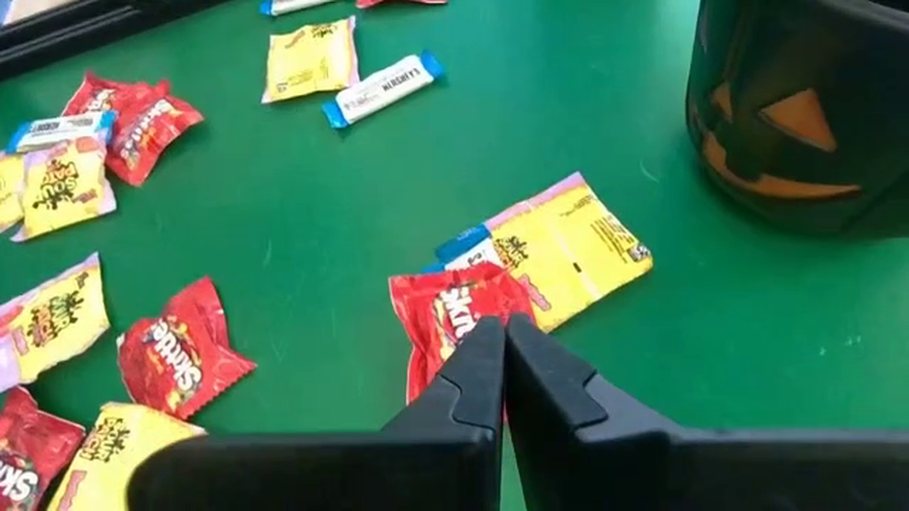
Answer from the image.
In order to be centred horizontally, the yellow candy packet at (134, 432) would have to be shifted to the right.
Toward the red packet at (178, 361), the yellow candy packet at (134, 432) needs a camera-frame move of 0.01 m to the right, 0.04 m up and 0.02 m forward.
